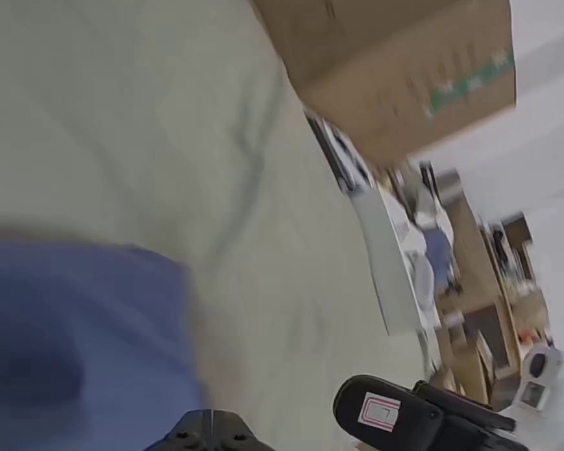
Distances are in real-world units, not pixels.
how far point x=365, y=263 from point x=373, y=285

~4.4cm

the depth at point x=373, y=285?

~64.9cm

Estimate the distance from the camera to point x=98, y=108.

~25.5cm

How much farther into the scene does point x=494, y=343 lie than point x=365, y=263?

~118.9cm

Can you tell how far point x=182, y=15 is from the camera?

~44.9cm

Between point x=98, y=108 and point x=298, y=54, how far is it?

~60.3cm

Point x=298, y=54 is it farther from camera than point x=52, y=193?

yes

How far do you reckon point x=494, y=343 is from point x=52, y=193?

~224.6cm

